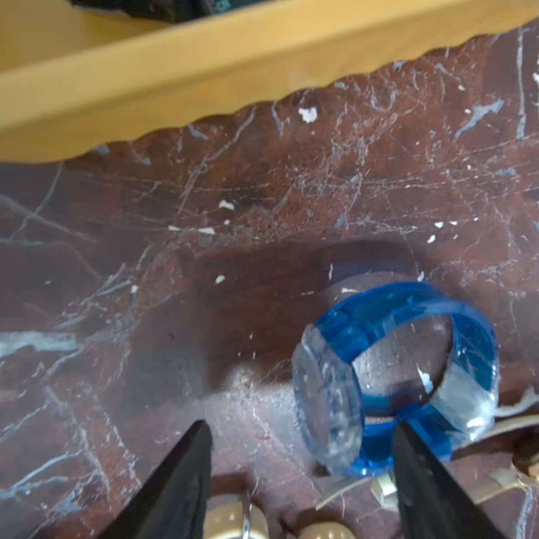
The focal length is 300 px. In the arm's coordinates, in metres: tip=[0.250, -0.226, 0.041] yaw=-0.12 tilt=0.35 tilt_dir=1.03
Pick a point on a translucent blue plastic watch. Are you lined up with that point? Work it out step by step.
Translucent blue plastic watch: at (349, 446)
Where the gripper would land: (301, 425)
Error right in the picture ≈ 0.013 m
Error up in the picture ≈ -0.001 m
Picture right, in the arm's axes = (cos(yaw), sin(yaw)) = (cos(-0.12), sin(-0.12)) = (0.993, -0.120)
Picture up, in the arm's axes = (-sin(yaw), cos(yaw)) = (0.120, 0.993)
Move = error right × picture right + error up × picture up = 0.013 × (0.993, -0.120) + (-0.001) × (0.120, 0.993) = (0.013, -0.003) m
New position = tip + move = (0.250, -0.226) + (0.013, -0.003) = (0.263, -0.229) m
Distance to move = √(0.013² + (-0.003)²) = 0.013 m
Lined up (within 0.02 m)? 0.013 < 0.02, so yes
